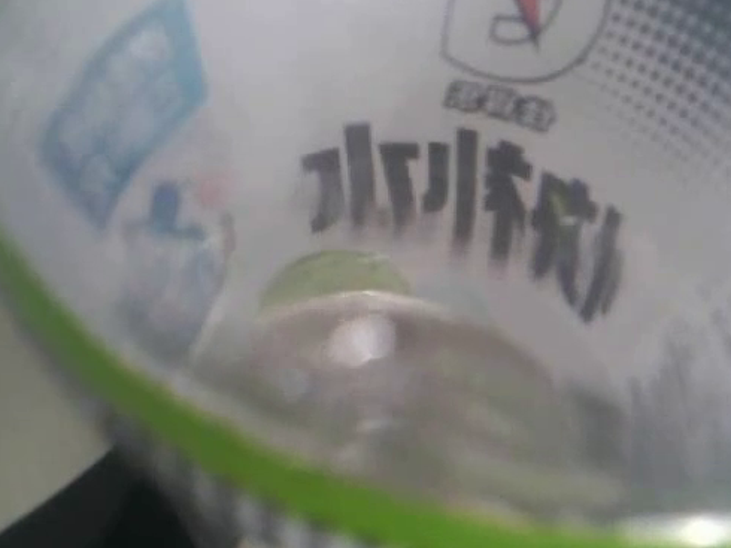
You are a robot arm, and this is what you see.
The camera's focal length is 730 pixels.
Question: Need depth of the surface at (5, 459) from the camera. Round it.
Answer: I'd say 16 centimeters.

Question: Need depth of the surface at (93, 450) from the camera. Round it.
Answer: I'd say 16 centimeters.

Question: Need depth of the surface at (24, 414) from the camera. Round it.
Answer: I'd say 16 centimeters.

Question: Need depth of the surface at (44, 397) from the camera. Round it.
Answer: I'd say 17 centimeters.

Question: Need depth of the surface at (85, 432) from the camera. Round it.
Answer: I'd say 16 centimeters.

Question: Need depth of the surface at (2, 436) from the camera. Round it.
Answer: I'd say 16 centimeters.

